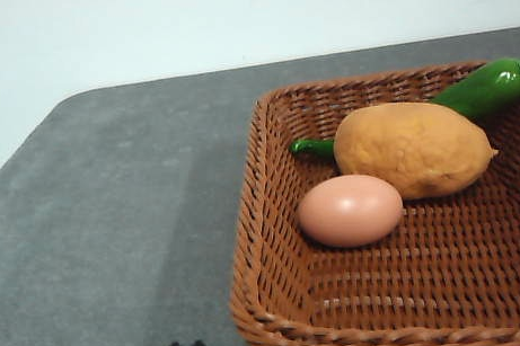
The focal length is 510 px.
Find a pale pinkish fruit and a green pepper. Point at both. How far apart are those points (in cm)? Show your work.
Pale pinkish fruit: at (349, 210), depth ≈ 29.2 cm
Green pepper: at (484, 88), depth ≈ 34.4 cm
Difference across the image ≈ 13.5 cm
Depth difference = 34.4 - 29.2 = 5.2 cm
Total distance = √(difference across the image² + depth difference²) = √(13.5² + 5.2²) = 14.5 cm
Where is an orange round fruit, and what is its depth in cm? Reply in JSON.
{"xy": [413, 149], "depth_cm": 30.7}
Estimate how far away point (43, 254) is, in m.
0.390
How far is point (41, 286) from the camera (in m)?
0.356
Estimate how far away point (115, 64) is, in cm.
71.8
